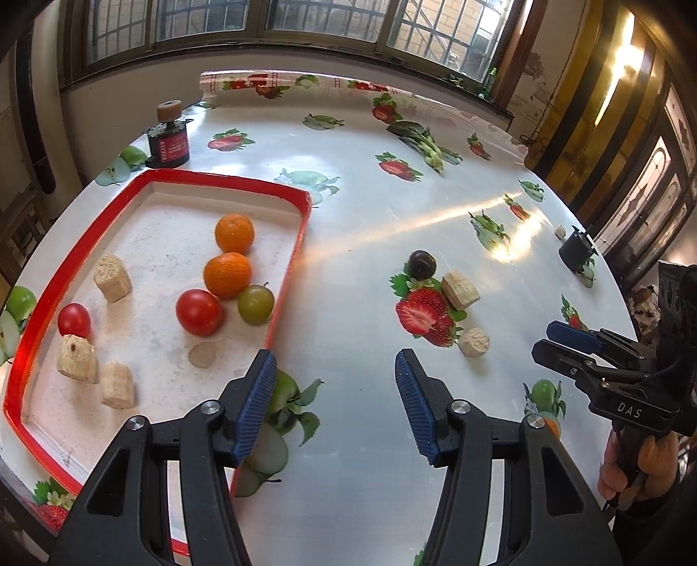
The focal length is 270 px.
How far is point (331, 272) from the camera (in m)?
0.233
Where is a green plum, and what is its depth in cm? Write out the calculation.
Location: (255, 304)
Edges: (256, 284), (256, 325)
Span in pixels = 325 - 284 = 41 px
True span ≈ 2.9 cm
Depth = focal length · true span / span in pixels = 270 · 2.9 / 41 = 19.1 cm
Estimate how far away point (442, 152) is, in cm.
49.0
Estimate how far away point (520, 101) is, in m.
0.917
